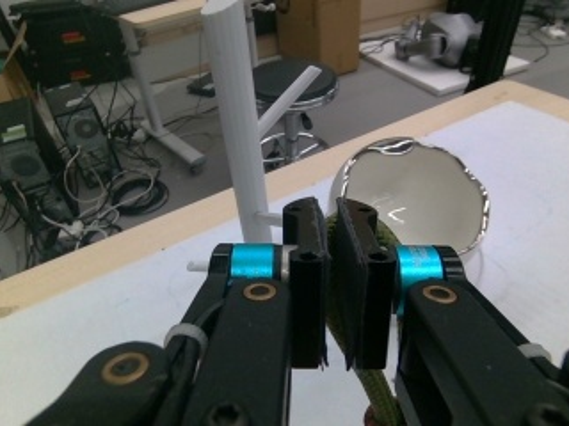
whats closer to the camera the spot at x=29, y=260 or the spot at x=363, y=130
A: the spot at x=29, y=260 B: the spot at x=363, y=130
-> A
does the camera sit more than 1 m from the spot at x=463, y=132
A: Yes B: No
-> B
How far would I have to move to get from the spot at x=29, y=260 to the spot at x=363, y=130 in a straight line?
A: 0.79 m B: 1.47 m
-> B
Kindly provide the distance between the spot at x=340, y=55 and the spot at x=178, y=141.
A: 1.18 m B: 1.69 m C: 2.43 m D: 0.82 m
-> A
